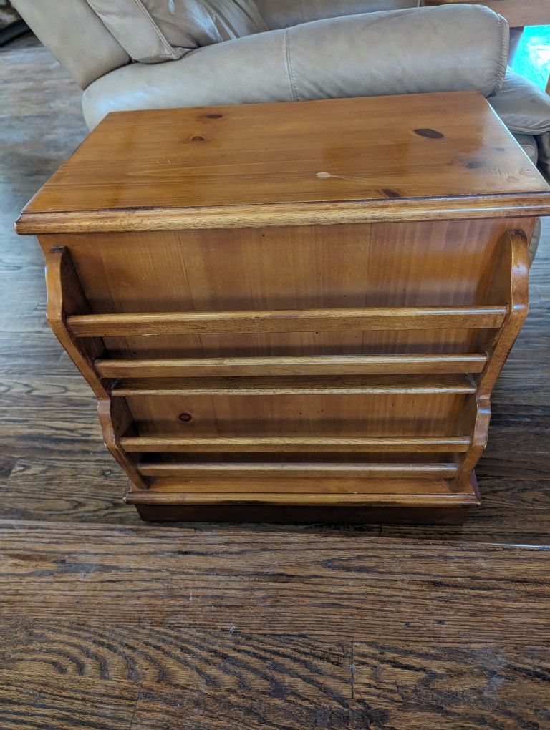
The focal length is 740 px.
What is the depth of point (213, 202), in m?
0.712
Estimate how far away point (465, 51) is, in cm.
88.3
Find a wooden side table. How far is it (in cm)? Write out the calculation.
Pixel: (294, 300)
Edges: (49, 311), (524, 293)
Span in pixels = √((524 - 49)² + (311 - 293)²) = 475 px
Physical span ≈ 51.0 cm
Depth = focal length · physical span / span in pixels = 740 · 51.0 / 475 = 79.5 cm
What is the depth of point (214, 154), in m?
0.793
